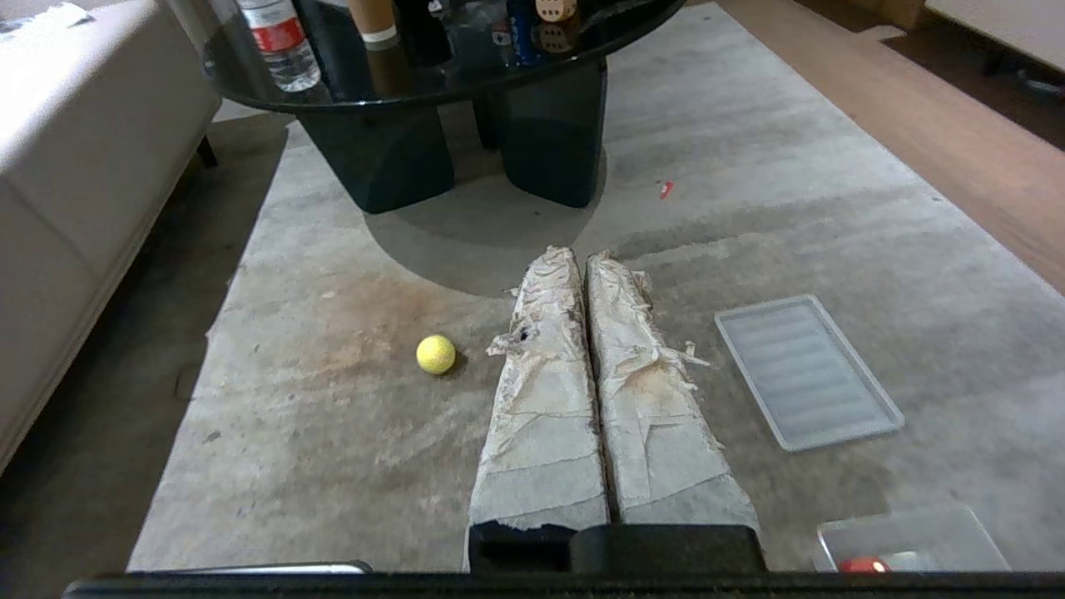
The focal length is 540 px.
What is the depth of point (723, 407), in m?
0.830
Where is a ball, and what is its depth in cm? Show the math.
Pixel: (437, 354)
Endpoints: (419, 342), (453, 368)
Apparent size = √((453 − 419)² + (368 − 342)²) = 43 px
Physical size ≈ 7.3 cm
Distance from the camera = focal length × physical size / apparent size = 540 × 7.3 / 43 = 91.7 cm
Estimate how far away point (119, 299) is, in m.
1.216
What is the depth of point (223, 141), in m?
1.715
